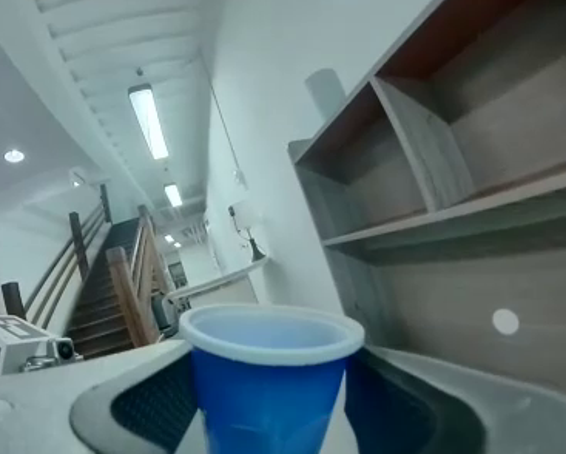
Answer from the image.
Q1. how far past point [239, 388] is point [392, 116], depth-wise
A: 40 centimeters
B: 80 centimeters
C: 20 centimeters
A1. C: 20 centimeters

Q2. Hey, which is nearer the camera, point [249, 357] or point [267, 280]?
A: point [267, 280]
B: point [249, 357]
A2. B: point [249, 357]

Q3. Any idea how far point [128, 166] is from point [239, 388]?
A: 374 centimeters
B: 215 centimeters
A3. A: 374 centimeters

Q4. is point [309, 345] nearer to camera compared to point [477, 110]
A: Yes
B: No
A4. A: Yes

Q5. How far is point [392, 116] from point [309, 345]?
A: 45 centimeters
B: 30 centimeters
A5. B: 30 centimeters

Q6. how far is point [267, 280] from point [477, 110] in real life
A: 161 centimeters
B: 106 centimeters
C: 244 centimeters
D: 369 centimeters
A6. A: 161 centimeters

